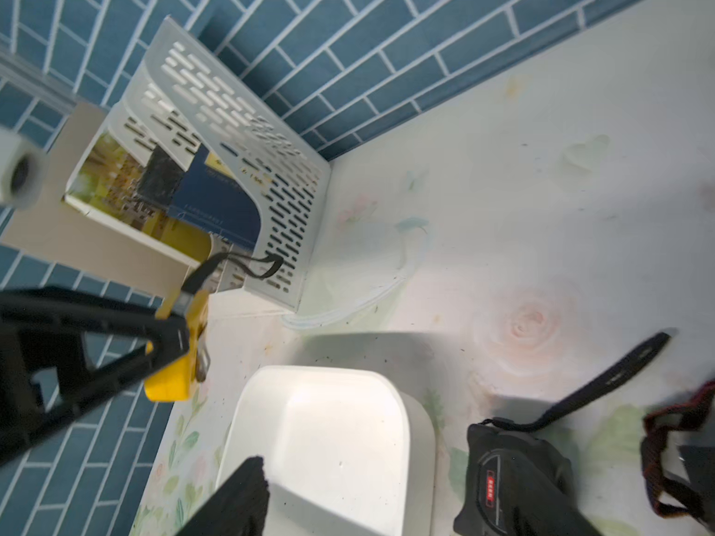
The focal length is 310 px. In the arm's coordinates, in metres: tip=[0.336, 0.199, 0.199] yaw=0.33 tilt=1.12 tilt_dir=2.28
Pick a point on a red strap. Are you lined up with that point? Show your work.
Red strap: pixel (656, 459)
Going straight down, the gripper lands at: (539, 479)
Error right in the picture ≈ 0.071 m
Error up in the picture ≈ 0.009 m
Picture right, in the arm's axes = (cos(yaw), sin(yaw)) = (cos(0.33), sin(0.33)) = (0.946, 0.324)
Picture up, in the arm's axes = (-sin(yaw), cos(yaw)) = (-0.324, 0.946)
Move = error right × picture right + error up × picture up = 0.071 × (0.946, 0.324) + 0.009 × (-0.324, 0.946) = (0.064, 0.032) m
Target = tip + move = (0.336, 0.199) + (0.064, 0.032) = (0.400, 0.231) m
Length of the move = √(0.064² + 0.032²) = 0.072 m
Lined up (within 0.02 m)? 0.072 ≥ 0.02, so no
